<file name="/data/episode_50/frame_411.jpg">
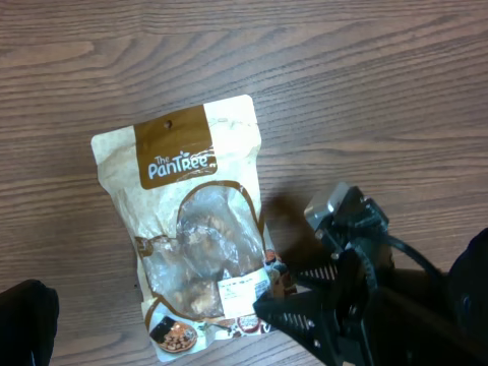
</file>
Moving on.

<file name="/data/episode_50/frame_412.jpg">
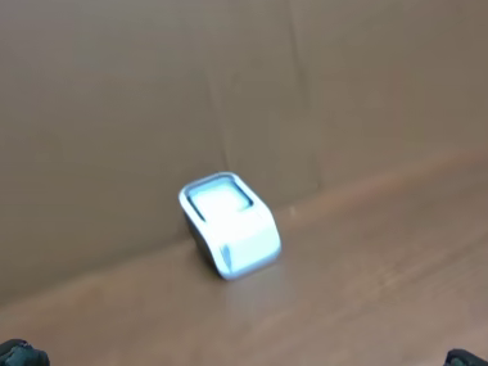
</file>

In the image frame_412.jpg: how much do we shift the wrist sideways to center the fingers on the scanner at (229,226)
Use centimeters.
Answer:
left: 1.5 centimetres
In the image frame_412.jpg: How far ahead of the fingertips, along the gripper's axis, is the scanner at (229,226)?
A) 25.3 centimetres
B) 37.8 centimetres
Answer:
B
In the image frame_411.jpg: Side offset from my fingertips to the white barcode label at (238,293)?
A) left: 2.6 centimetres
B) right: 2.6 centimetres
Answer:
B
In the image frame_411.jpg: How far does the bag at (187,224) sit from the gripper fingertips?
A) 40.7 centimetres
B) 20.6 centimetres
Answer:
B
